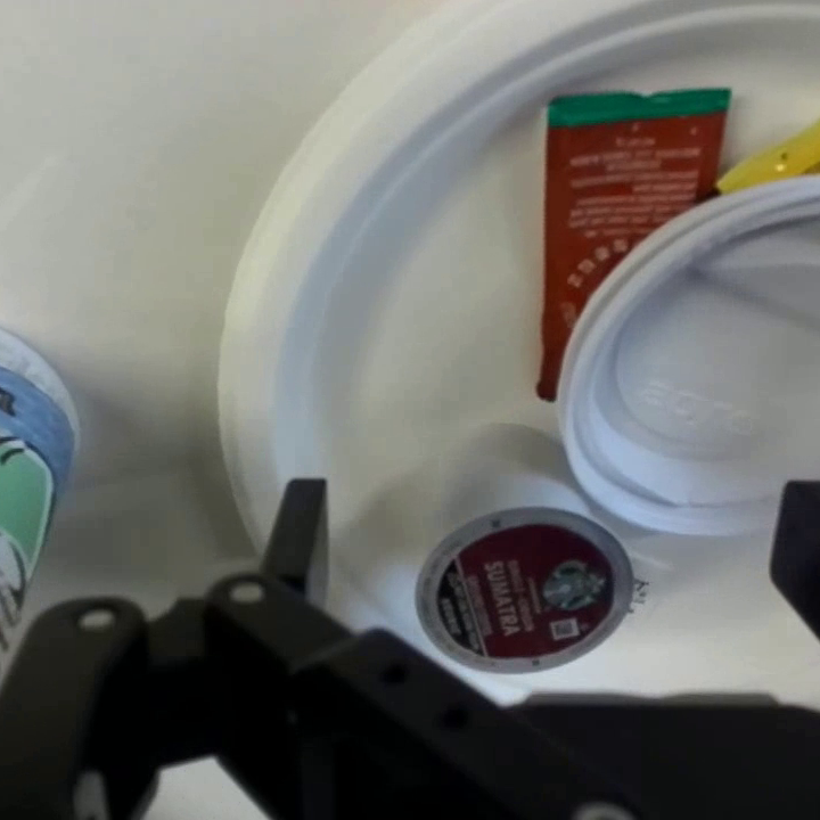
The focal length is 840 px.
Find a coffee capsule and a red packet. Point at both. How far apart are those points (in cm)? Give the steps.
Coffee capsule: at (529, 590), depth ≈ 19.0 cm
Red packet: at (625, 194), depth ≈ 17.6 cm
Offset across the image ≈ 8.8 cm
Depth offset = 19.0 − 17.6 = 1.4 cm
Straight-line distance = √(offset across the image² + depth offset²) = √(8.8² + 1.4²) = 8.9 cm
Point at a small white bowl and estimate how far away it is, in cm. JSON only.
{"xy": [751, 376], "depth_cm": 19.3}
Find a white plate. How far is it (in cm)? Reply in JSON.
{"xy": [272, 330], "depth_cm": 18.4}
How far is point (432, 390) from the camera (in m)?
0.208
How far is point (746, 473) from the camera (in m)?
0.207
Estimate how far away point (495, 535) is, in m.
0.181
